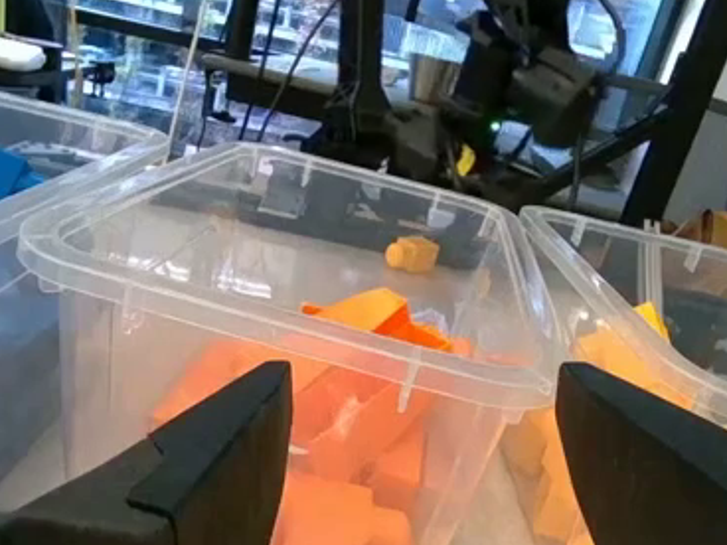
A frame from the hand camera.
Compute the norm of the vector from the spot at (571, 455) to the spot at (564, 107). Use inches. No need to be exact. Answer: 19
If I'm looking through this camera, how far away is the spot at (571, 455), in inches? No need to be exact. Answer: 4
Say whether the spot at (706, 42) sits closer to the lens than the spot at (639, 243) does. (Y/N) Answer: N
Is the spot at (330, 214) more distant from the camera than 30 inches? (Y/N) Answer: N
